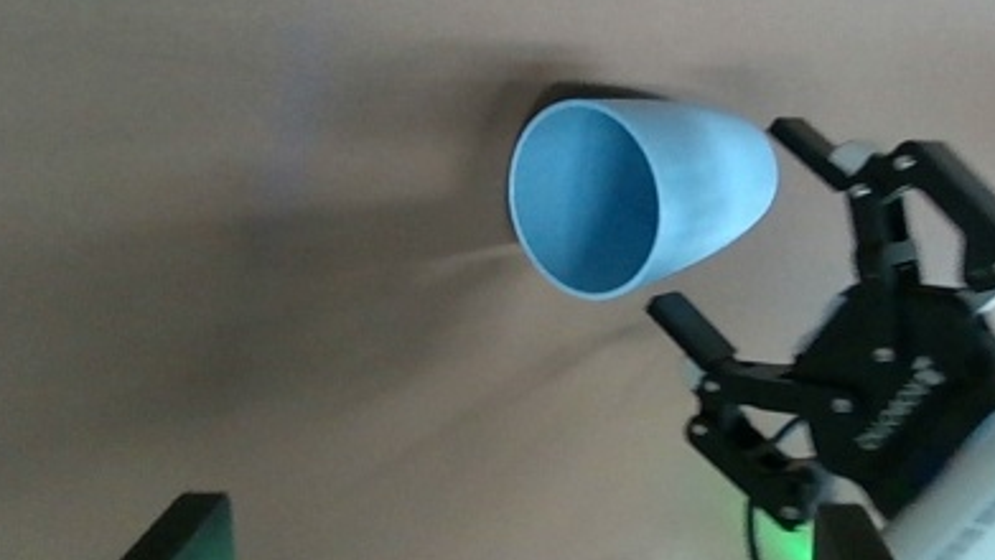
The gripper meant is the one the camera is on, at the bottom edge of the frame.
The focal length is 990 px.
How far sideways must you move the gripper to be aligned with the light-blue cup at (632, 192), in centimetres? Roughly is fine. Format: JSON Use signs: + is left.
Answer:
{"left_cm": -3}
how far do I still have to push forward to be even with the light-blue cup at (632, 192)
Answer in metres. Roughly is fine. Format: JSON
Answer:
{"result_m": 0.26}
